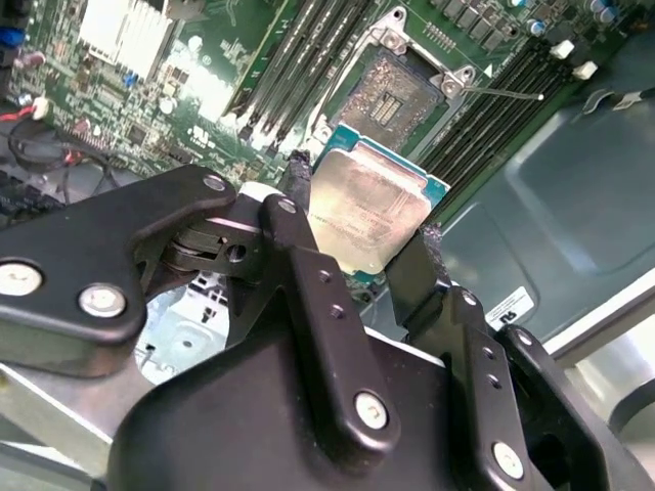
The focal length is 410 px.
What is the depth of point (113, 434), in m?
0.055
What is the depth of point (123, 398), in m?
0.060
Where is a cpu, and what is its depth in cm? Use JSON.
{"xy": [370, 205], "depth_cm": 14.1}
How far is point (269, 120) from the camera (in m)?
0.268
